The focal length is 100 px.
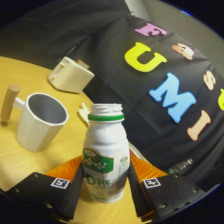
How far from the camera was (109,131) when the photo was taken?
88mm

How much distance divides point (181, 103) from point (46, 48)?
118.7 centimetres

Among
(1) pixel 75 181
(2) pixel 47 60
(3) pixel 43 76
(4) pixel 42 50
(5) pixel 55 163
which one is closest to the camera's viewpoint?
(1) pixel 75 181

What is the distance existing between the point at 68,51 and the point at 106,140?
107.8 centimetres

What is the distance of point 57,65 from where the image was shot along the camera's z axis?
0.351 m

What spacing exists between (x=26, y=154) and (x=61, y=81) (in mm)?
350

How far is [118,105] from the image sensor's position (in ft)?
0.309

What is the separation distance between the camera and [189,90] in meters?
0.611

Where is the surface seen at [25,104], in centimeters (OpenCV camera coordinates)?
(-9.5, -1.0, 8.2)

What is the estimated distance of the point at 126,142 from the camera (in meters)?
0.098

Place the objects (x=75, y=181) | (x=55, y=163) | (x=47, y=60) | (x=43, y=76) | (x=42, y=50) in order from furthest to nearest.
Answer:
1. (x=47, y=60)
2. (x=42, y=50)
3. (x=43, y=76)
4. (x=55, y=163)
5. (x=75, y=181)

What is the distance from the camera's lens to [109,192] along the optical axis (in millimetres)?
88

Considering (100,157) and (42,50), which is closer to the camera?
(100,157)

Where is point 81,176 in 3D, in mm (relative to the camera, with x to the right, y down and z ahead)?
(-35, 88, 93)

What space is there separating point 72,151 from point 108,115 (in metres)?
0.156

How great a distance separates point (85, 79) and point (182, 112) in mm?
700

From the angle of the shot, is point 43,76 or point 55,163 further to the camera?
point 43,76

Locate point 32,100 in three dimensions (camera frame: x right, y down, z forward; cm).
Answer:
(-10.4, -1.9, 10.3)

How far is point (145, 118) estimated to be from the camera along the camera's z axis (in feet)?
2.251

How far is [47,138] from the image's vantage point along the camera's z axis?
0.351 ft

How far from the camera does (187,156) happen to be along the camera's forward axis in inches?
24.34

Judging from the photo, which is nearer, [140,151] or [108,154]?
[108,154]

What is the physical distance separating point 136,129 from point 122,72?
0.484 metres
